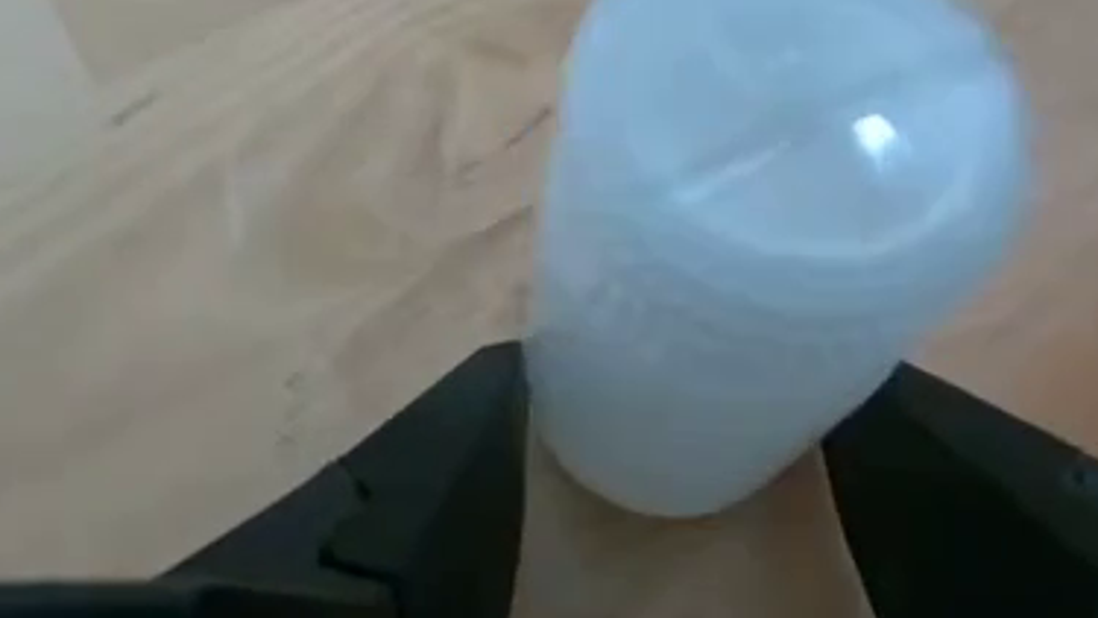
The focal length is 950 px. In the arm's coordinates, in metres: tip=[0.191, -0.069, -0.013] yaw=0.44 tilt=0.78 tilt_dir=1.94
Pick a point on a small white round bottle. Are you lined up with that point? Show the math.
Small white round bottle: pixel (771, 212)
Spot straight below the gripper: (675, 370)
Offset right in the picture ≈ 0.000 m
Offset up in the picture ≈ 0.001 m
Picture right, in the arm's axes = (cos(yaw), sin(yaw)) = (cos(0.44), sin(0.44)) = (0.905, 0.426)
Picture up, in the arm's axes = (-sin(yaw), cos(yaw)) = (-0.426, 0.905)
Move = offset right × picture right + offset up × picture up = 0.000 × (0.905, 0.426) + 0.001 × (-0.426, 0.905) = (0.000, 0.001) m
Goal = tip + move = (0.191, -0.069) + (0.000, 0.001) = (0.191, -0.068) m
Distance to move = √(0.000² + 0.001²) = 0.001 m
Lined up (within 0.02 m)? 0.001 < 0.02, so yes
